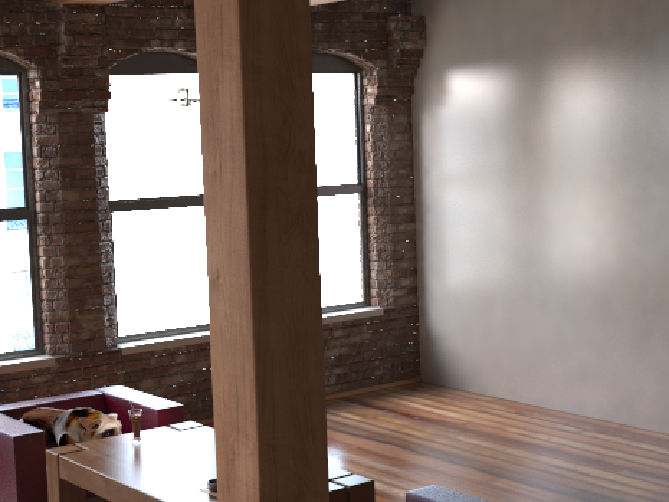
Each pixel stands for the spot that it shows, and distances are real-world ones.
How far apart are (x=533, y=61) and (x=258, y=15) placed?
5.68m

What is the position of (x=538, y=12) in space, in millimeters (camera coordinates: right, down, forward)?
(1540, -1801, 9522)

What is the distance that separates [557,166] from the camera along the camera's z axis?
31.2 feet

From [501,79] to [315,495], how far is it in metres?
5.99

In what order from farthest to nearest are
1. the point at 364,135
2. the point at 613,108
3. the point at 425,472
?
the point at 364,135
the point at 613,108
the point at 425,472

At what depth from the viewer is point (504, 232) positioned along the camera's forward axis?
32.9 ft

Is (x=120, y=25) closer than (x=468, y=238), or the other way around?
(x=120, y=25)

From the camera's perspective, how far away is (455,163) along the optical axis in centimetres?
1044

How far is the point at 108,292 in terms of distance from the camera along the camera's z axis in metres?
9.31

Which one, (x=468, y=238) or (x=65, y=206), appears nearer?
(x=65, y=206)

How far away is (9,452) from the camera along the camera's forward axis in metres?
7.20

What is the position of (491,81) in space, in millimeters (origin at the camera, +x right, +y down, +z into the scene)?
(1240, -1342, 10007)

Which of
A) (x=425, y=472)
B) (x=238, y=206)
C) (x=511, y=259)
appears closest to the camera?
(x=238, y=206)

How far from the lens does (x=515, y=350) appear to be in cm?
1006

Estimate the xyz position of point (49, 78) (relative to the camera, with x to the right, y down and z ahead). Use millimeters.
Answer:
(-1959, -1191, 8873)

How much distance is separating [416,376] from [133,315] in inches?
107

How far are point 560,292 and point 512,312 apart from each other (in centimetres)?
56

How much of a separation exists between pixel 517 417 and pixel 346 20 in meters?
3.46

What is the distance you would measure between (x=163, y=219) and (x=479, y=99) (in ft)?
8.77

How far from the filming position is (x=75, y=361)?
9.15 meters

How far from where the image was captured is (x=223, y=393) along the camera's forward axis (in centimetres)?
451

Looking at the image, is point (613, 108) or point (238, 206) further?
point (613, 108)

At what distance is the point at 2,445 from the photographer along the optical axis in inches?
286
